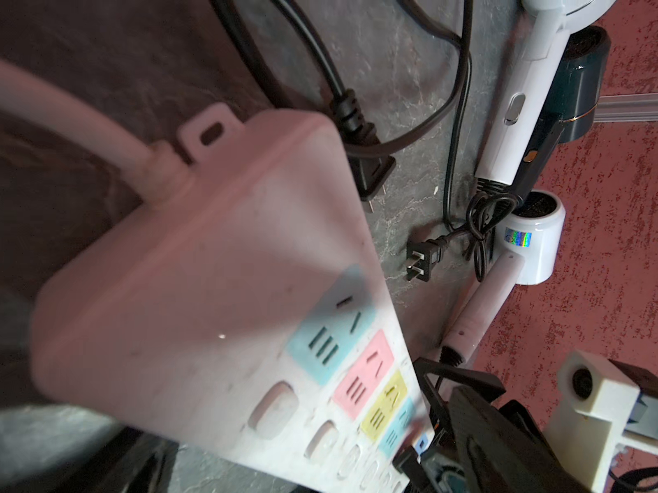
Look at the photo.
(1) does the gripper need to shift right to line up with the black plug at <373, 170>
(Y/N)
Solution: Y
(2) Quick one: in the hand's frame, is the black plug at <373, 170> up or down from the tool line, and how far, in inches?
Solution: up: 2.4 inches
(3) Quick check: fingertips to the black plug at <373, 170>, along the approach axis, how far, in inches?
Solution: 2.4 inches
